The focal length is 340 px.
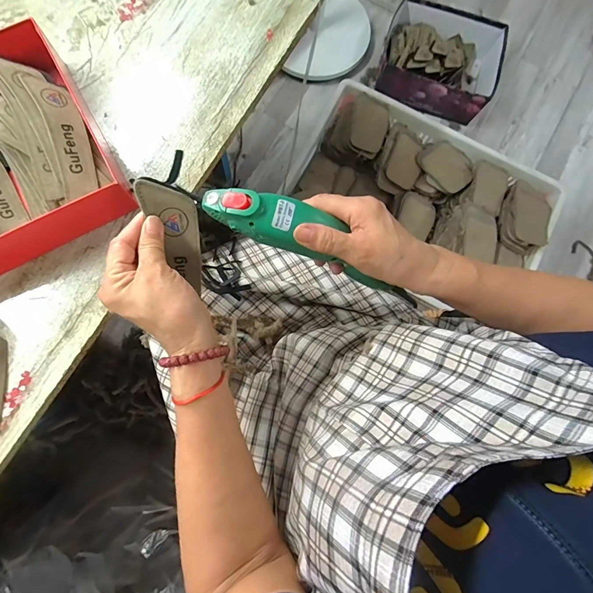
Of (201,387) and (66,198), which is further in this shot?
(66,198)

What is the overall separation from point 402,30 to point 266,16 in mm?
809

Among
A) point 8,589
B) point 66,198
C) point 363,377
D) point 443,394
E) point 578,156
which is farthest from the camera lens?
point 578,156

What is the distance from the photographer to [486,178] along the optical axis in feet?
2.718

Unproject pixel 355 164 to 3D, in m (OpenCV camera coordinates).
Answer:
(0.149, -0.343, 0.883)

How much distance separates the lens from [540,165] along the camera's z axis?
43.03 inches

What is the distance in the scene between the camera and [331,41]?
105.7 centimetres

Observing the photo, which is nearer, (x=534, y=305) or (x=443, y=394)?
(x=443, y=394)

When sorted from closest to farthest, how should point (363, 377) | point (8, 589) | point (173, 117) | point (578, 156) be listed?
point (363, 377)
point (173, 117)
point (8, 589)
point (578, 156)

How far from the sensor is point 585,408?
0.198 metres

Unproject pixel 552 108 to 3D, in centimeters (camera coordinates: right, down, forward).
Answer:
(80.6, -59.6, 110.4)

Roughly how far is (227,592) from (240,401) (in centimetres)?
17.9

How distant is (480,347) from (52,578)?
769mm

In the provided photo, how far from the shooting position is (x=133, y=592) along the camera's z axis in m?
0.604

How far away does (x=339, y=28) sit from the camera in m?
1.052

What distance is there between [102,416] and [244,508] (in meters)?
0.644

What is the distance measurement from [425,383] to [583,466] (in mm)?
95

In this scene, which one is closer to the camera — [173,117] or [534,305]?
[534,305]

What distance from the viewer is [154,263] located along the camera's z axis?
0.862 feet

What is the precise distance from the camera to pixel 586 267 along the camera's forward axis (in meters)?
1.041

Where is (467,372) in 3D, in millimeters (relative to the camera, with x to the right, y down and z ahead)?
(123, 55, 256)

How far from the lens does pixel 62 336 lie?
0.379 metres

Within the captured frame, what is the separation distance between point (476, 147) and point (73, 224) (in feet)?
2.922
